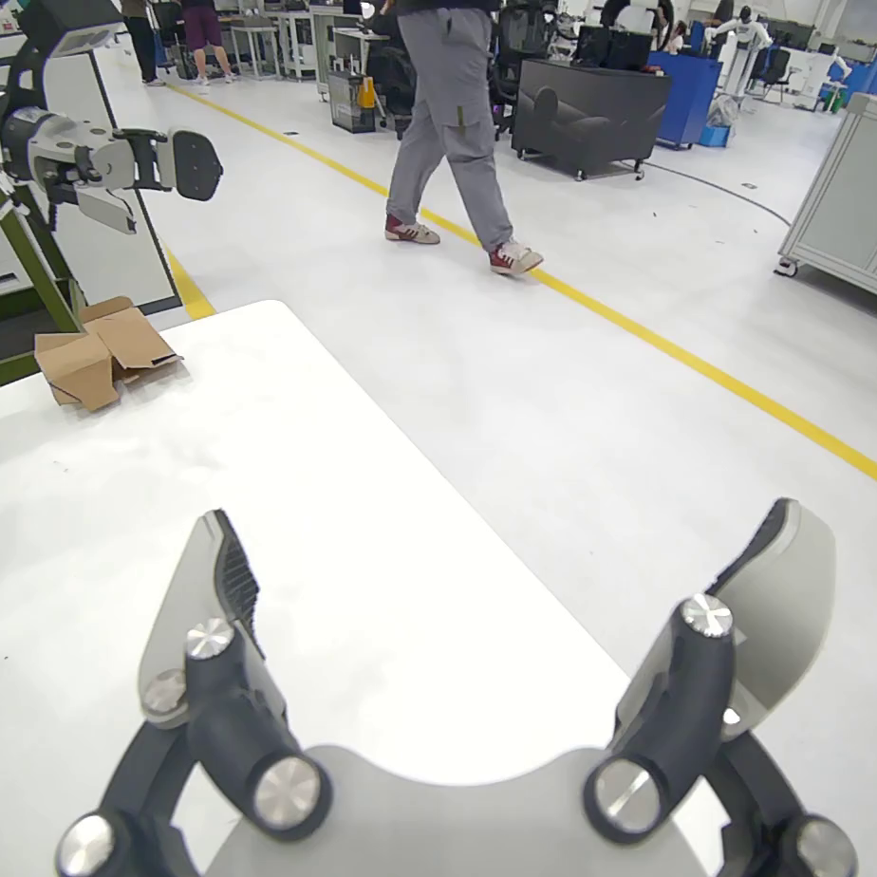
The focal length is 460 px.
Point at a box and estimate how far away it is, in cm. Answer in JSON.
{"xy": [120, 345], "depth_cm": 56.1}
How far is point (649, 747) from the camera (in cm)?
6.7
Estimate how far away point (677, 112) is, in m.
3.823
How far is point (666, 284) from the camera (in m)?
2.304
